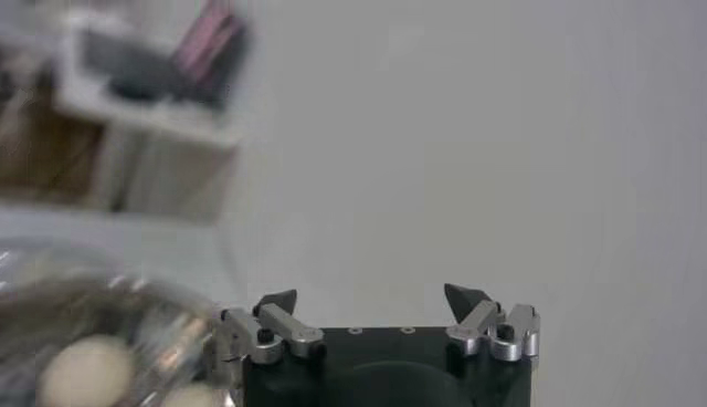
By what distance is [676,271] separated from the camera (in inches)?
11.96

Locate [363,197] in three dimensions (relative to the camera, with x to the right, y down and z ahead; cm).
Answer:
(1.2, -2.0, 57.3)

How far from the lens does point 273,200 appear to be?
2.495 ft

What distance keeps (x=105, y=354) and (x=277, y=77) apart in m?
0.645

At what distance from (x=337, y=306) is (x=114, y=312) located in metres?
0.301

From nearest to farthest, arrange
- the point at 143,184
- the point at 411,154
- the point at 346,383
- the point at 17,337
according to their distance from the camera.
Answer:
the point at 346,383
the point at 17,337
the point at 411,154
the point at 143,184

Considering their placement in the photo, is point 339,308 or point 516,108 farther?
point 339,308

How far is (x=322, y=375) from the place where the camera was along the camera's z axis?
0.138m

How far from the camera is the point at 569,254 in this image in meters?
0.361

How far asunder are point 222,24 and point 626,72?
0.933 meters

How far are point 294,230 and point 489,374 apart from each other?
0.579m

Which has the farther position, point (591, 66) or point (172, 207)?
point (172, 207)

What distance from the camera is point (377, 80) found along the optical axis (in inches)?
23.06

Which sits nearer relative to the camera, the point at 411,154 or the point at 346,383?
the point at 346,383

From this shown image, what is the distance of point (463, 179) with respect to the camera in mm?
453

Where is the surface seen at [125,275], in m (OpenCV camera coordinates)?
(-0.438, 0.124, 0.685)

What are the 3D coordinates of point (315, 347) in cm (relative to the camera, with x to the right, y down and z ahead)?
(-1.7, 5.6, 14.7)

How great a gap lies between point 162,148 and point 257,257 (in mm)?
821

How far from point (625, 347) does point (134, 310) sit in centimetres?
52.0

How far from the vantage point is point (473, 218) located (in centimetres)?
43.7

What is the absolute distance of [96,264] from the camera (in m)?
0.668

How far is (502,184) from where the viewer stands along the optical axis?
418mm

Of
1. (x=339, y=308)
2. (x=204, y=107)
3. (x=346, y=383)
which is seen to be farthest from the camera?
(x=204, y=107)
